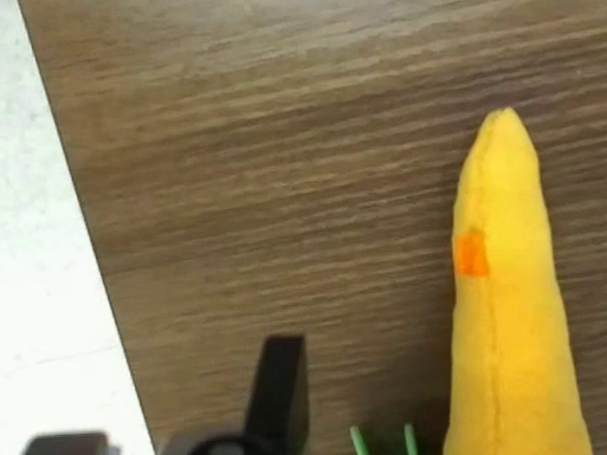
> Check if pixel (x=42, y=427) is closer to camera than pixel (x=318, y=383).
no
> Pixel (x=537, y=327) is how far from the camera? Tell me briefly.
Roughly 0.199 metres.
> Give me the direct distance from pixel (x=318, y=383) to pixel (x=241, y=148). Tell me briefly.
approx 0.074 metres
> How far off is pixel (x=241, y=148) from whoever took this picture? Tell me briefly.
The depth is 0.251 metres.
